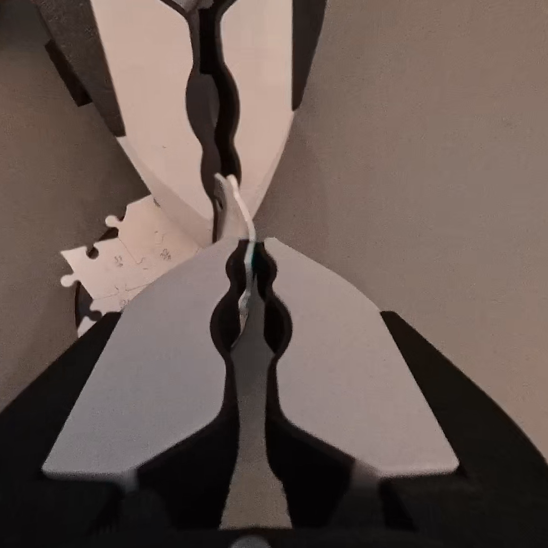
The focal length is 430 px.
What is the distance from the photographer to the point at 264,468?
0.170 meters

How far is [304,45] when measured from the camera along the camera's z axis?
147mm

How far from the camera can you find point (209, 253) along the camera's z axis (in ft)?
0.385

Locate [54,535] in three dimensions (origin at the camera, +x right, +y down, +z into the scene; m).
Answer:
(-0.029, 0.035, 0.056)

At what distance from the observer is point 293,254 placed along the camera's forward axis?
11.8 cm

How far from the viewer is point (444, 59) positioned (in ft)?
0.609

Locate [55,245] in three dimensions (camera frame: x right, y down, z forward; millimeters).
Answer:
(-116, -15, 220)

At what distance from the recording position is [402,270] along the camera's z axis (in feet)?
0.564

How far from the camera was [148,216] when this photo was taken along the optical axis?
19.3cm

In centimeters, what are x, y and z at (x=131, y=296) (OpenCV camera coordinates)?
(-6.5, 1.0, 19.0)

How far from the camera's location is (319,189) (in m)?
0.189

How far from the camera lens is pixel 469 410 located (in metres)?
0.075
